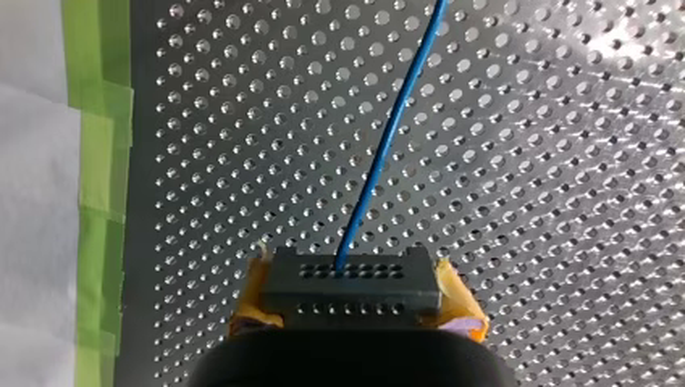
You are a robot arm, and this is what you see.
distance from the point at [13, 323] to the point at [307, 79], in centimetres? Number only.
38.0
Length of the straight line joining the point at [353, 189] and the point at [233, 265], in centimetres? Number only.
12.4
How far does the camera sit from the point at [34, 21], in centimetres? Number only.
35.1
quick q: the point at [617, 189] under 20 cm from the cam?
nope
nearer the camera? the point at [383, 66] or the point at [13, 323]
point at [383, 66]
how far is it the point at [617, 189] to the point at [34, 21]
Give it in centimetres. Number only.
43.6
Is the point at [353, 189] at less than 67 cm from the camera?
yep
